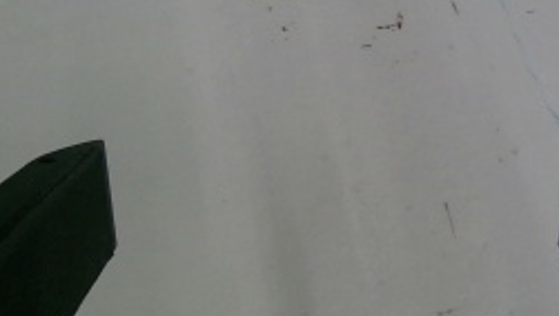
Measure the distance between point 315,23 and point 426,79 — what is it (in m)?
0.061

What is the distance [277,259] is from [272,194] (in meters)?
0.028

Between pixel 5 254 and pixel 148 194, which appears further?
pixel 148 194

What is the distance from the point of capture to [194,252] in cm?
21.1

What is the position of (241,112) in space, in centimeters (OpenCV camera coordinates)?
(-1.7, -2.1, 22.6)

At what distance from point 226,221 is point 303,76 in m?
0.077

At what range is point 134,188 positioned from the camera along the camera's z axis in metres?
0.218

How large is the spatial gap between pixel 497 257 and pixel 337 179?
0.077m

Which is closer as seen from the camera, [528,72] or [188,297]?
[188,297]

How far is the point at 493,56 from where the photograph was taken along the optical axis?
0.232 meters

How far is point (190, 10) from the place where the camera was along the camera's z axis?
0.783ft

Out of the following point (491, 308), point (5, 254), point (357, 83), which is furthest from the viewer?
point (357, 83)

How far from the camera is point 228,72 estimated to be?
0.231 metres

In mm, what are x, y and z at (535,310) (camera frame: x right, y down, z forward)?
(108, 64, 204)

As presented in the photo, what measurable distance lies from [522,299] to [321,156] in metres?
0.105

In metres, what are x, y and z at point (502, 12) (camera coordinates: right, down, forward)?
(0.113, -0.074, 0.238)

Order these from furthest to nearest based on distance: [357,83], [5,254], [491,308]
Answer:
[357,83]
[491,308]
[5,254]

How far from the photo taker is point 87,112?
0.226 metres

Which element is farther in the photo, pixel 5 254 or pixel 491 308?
pixel 491 308

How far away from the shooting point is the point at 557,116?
22.5 centimetres

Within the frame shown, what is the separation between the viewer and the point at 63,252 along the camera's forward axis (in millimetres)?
80

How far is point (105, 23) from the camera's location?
237mm

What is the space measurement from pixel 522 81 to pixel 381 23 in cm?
7.4
